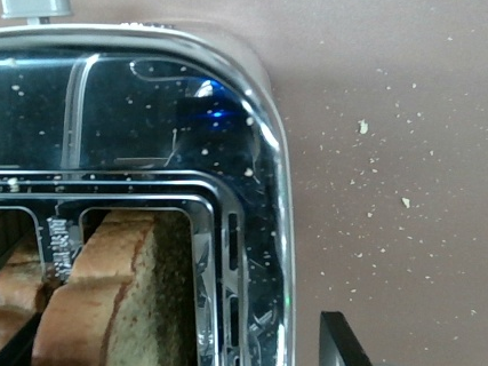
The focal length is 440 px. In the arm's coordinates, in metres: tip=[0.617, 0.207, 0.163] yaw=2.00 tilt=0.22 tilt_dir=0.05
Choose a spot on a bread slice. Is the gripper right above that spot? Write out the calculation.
Bread slice: pixel (114, 343)
Where the gripper would land: (190, 321)
Offset right in the picture: about -0.015 m
Offset up in the picture: about 0.022 m, after correcting for the viewing angle (in raw pixels, the point is below the landing spot)
Picture right, in the arm's axes = (cos(yaw), sin(yaw)) = (cos(2.00), sin(2.00)) = (-0.416, 0.909)
Picture up, in the arm's axes = (-sin(yaw), cos(yaw)) = (-0.909, -0.416)
Move = offset right * picture right + offset up * picture up = -0.015 * (-0.416, 0.909) + 0.022 * (-0.909, -0.416) = (-0.014, -0.023) m
Goal = tip + move = (0.617, 0.207) + (-0.014, -0.023) = (0.603, 0.184) m
Distance to move = sqrt((-0.014)^2 + (-0.023)^2) = 0.027 m
Lined up (within 0.02 m)? 0.027 >= 0.02, so no
